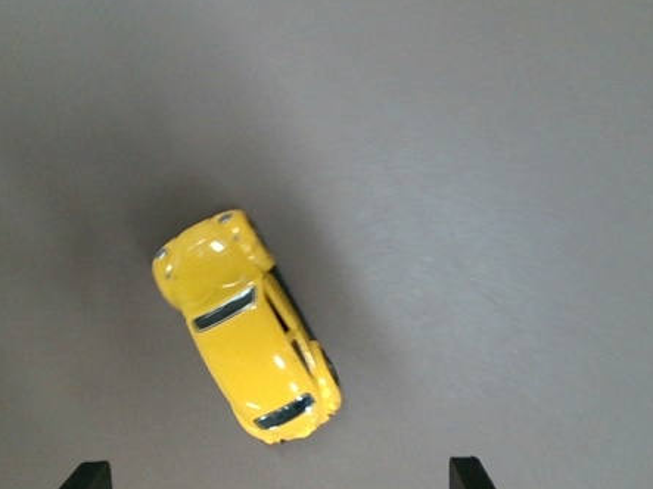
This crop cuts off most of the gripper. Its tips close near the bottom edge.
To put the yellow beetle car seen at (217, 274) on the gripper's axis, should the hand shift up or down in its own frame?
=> Up.
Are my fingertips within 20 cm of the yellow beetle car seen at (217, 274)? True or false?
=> True.
